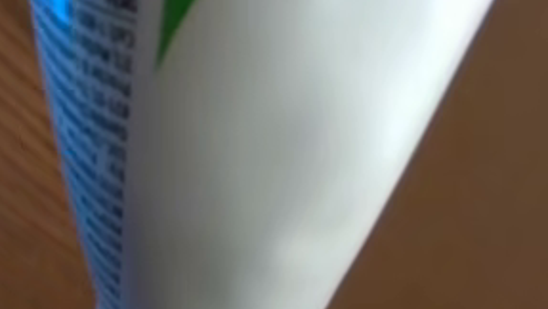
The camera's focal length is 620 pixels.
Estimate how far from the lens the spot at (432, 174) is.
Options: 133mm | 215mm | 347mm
347mm
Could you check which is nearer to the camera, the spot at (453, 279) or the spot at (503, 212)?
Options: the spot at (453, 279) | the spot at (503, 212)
the spot at (503, 212)
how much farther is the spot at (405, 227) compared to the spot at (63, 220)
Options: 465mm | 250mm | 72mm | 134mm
134mm
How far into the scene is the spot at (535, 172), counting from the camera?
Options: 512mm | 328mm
328mm
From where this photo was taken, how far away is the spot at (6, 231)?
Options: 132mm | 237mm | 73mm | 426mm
237mm
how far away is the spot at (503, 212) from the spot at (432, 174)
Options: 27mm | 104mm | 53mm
53mm
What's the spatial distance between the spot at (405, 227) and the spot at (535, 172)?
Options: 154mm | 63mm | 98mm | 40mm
98mm
